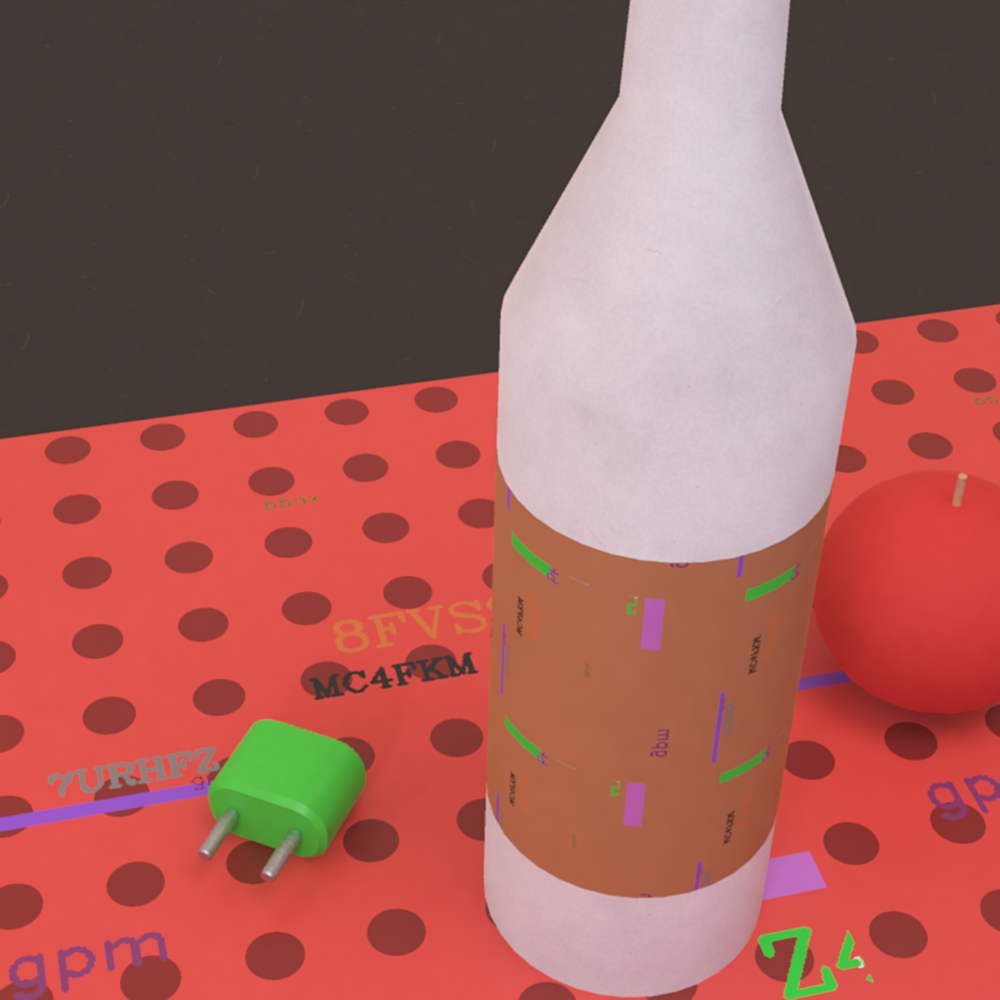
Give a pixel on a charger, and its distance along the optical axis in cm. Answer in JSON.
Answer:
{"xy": [284, 792], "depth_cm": 53.6}

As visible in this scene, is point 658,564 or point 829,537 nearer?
point 658,564

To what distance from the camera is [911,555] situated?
1.829 feet

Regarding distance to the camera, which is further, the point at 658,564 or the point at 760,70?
the point at 658,564

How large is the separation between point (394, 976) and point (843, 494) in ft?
0.816

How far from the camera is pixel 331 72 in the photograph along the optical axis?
9.302 ft

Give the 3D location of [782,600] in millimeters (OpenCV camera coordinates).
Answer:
(63, 22, 439)

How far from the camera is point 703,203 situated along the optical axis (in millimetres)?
383

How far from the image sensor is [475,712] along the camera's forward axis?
59.2cm

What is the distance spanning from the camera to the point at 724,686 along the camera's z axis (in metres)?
0.446

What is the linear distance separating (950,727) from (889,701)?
25mm

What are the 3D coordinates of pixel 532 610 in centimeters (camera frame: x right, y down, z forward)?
(0.7, 2.5, 44.6)

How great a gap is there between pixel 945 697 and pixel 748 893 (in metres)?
0.096

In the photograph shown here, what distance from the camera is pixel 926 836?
22.00 inches

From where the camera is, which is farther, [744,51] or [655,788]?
[655,788]

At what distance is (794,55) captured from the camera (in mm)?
2912

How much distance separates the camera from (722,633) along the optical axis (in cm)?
43.4
